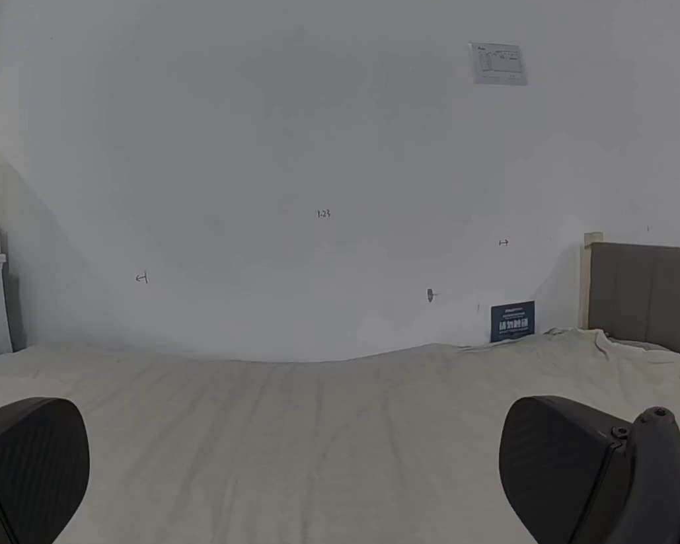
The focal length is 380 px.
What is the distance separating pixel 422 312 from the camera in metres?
1.225

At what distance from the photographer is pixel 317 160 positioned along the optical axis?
3.782 ft

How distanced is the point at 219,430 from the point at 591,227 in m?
1.374

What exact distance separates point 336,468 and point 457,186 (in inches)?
36.74

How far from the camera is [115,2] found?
102.8 centimetres

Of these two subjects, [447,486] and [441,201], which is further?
[441,201]

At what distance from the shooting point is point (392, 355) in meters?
1.167

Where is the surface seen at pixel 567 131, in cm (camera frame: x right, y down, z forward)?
(86.3, -48.3, 117.3)

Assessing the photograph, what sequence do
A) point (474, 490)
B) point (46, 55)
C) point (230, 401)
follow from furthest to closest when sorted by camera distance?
point (46, 55) > point (230, 401) > point (474, 490)

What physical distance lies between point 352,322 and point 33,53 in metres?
1.726

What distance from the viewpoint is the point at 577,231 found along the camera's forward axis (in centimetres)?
121.8

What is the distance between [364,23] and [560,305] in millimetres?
1227

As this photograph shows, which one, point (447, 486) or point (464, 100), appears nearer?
point (447, 486)

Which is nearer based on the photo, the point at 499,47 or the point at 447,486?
the point at 447,486

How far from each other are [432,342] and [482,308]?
0.204m

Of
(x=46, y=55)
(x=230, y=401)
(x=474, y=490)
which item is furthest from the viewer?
(x=46, y=55)

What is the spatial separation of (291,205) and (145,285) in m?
0.584

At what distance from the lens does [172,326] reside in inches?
47.18

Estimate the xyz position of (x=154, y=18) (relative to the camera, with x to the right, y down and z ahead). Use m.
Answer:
(-0.679, -0.932, 1.051)

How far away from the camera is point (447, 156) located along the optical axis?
1170 millimetres

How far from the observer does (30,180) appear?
111.2cm

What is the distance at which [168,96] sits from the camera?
1.099 metres

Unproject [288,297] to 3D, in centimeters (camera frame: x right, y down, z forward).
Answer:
(-16.4, 8.5, 120.0)
